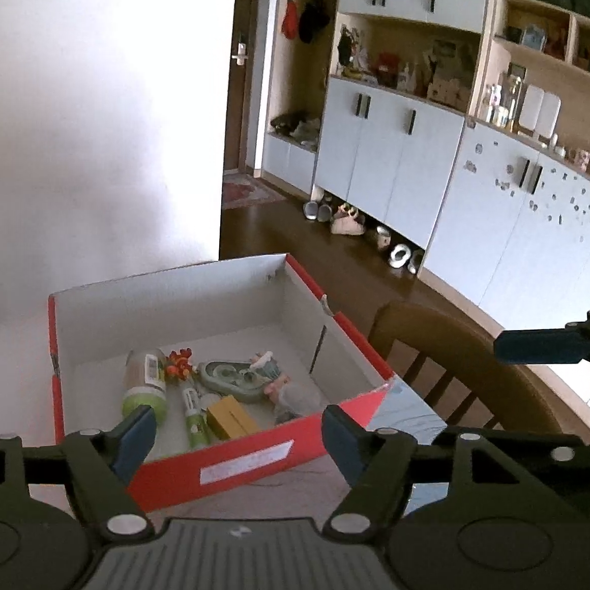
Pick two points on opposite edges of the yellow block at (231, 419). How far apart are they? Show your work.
True size: about 3.7 cm
Opposite edges: (212, 431), (246, 410)
Apparent size = sqrt((246 - 212)^2 + (431 - 410)^2) = 40 px
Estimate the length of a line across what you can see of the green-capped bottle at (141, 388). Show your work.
True size: about 4.1 cm
Opposite edges: (123, 388), (166, 388)
Apparent size = 166 - 123 = 43 px
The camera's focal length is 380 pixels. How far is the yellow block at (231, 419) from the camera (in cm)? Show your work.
Depth = focal length * true size / apparent size = 380 * 3.7 / 40 = 35.1 cm
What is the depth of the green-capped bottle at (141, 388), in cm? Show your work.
Depth = focal length * true size / apparent size = 380 * 4.1 / 43 = 36.2 cm
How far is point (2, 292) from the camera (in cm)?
101.3
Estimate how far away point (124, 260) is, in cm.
120.1
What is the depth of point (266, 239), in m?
2.142
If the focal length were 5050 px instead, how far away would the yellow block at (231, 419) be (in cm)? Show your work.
Depth = focal length * true size / apparent size = 5050 * 3.7 / 40 = 467.1 cm
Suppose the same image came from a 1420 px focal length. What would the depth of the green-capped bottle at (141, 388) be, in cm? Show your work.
Depth = focal length * true size / apparent size = 1420 * 4.1 / 43 = 135.4 cm
